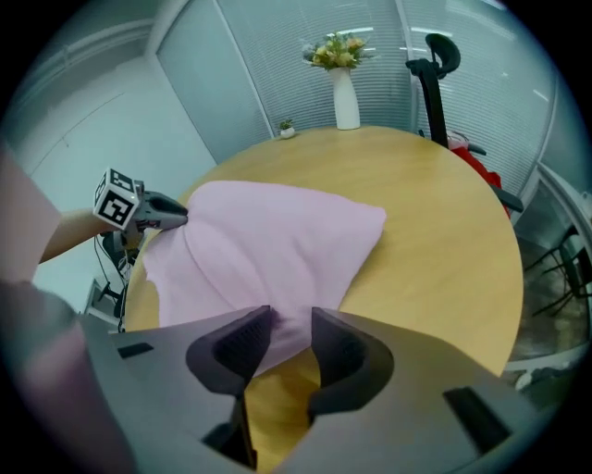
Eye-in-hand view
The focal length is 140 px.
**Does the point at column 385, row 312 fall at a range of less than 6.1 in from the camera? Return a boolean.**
True

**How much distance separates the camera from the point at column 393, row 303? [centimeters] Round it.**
9 cm.

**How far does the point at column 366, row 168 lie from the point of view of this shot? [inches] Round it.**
9 in.

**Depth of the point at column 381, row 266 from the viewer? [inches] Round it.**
5 in.

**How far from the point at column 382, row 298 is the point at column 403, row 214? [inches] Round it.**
4 in.

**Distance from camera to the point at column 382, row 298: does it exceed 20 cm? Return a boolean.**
False

